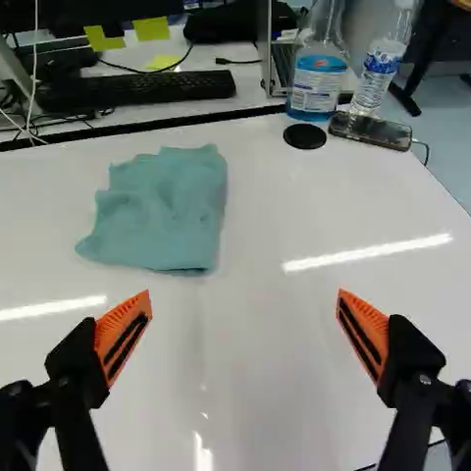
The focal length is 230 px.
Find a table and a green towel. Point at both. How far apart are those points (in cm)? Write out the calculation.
Table: at (271, 392), depth ≈ 24.7 cm
Green towel: at (157, 211), depth ≈ 35.4 cm
Offset in the image plane ≈ 26.1 cm
Depth offset = 35.4 - 24.7 = 10.7 cm
Straight-line distance = √(offset in the image plane² + depth offset²) = √(26.1² + 10.7²) = 28.2 cm
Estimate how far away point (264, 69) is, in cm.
58.1
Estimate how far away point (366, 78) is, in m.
0.459
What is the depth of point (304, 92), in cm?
47.1
